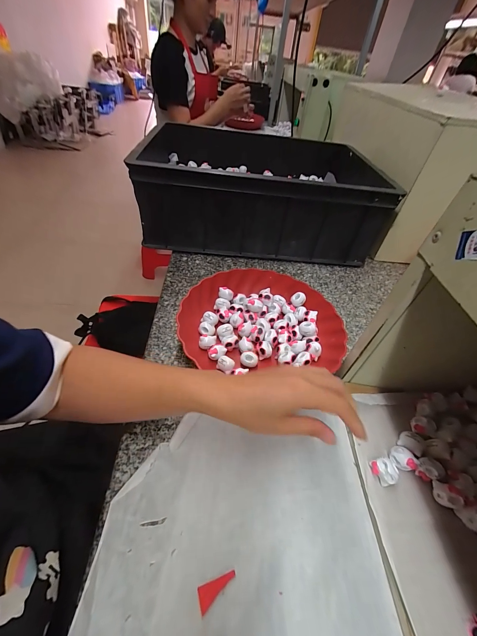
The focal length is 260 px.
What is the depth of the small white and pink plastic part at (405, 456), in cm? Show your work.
Edges: (394, 446), (414, 471)
Real span ≈ 3.6 cm
Span in pixels = √((414 - 394)² + (471 - 446)²) = 32 px
Depth = focal length · real span / span in pixels = 260 · 3.6 / 32 = 29.2 cm
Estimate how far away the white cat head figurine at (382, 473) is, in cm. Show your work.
Edges: (377, 458), (393, 485)
Real span ≈ 3.3 cm
Span in pixels = √((393 - 377)² + (485 - 458)²) = 31 px
Depth = focal length · real span / span in pixels = 260 · 3.3 / 31 = 27.7 cm
